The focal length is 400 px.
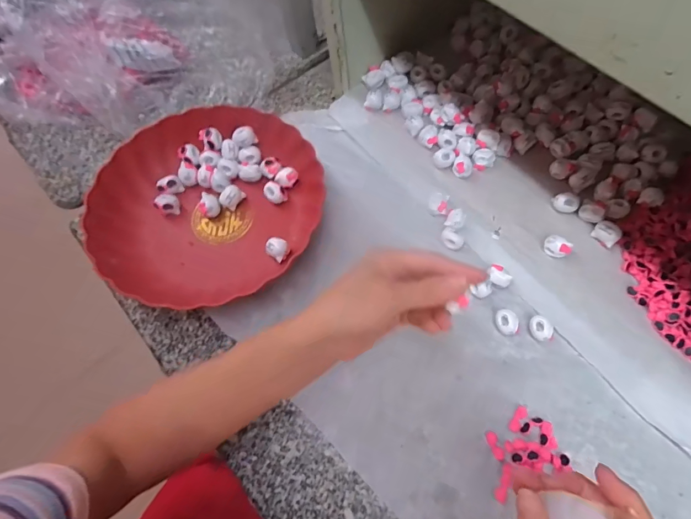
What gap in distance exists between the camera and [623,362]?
14.22 inches

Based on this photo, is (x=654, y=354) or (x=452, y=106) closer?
(x=654, y=354)

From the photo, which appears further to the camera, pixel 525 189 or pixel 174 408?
pixel 525 189

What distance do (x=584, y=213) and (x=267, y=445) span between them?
1.301 feet

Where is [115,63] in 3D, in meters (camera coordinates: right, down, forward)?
(-0.276, -0.238, 0.516)

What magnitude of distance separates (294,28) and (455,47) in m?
0.213

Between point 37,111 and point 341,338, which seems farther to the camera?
point 37,111

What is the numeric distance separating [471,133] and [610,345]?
274mm

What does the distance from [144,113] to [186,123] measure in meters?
0.089

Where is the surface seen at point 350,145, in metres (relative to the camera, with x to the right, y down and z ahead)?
(0.009, -0.144, 0.507)

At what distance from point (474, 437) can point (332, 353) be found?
0.174 meters

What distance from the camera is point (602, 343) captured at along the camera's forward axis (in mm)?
373

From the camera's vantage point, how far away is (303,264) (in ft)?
1.460

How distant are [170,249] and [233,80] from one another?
246 mm

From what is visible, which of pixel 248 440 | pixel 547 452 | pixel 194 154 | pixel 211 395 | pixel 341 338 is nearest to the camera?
pixel 341 338

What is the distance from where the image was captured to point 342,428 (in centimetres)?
36.8

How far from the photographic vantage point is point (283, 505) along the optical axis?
13.73 inches

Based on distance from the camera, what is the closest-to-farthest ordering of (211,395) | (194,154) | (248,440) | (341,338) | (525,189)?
(341,338) → (211,395) → (248,440) → (525,189) → (194,154)

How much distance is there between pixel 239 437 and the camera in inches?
14.86

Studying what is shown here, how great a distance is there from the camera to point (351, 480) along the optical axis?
35.1cm

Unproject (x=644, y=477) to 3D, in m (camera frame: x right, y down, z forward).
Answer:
(0.264, 0.193, 0.325)

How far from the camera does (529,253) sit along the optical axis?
0.411 metres

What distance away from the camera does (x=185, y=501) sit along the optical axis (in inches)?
17.43
